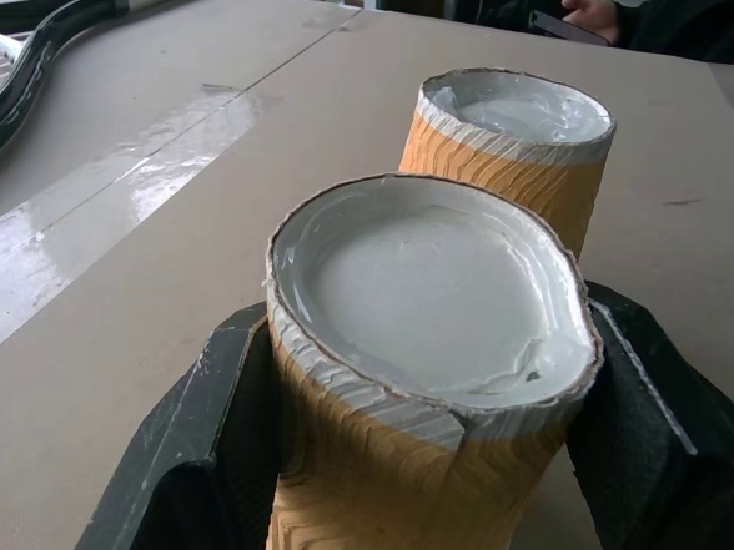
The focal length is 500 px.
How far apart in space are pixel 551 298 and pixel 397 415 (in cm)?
3.4

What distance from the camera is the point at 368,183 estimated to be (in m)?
0.10

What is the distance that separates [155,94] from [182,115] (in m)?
0.04

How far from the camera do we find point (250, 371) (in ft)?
0.25

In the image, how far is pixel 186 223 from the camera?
0.22 m

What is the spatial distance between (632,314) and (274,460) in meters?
0.06

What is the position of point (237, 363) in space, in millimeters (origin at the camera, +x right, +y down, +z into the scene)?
(-19, 13, 74)

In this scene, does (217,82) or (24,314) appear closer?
(24,314)

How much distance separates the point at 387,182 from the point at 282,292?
0.115ft

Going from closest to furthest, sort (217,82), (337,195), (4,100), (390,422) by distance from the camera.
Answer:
(390,422) < (337,195) < (4,100) < (217,82)

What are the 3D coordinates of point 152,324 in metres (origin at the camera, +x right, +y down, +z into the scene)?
(-0.075, 0.018, 0.173)

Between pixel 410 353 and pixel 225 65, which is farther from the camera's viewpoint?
pixel 225 65

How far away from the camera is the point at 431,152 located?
0.12 m

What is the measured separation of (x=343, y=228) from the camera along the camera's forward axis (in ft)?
0.30

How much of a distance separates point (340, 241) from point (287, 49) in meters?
0.37

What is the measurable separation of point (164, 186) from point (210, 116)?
0.264 feet

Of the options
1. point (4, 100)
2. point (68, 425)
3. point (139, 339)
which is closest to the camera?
point (68, 425)

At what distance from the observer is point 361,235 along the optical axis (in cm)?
9.2

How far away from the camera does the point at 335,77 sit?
360 millimetres

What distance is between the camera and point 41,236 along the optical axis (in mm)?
207

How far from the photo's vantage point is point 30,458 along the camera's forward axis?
13.2 cm

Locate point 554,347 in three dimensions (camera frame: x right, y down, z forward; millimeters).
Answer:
(27, 11, 72)

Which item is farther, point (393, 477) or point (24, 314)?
point (24, 314)
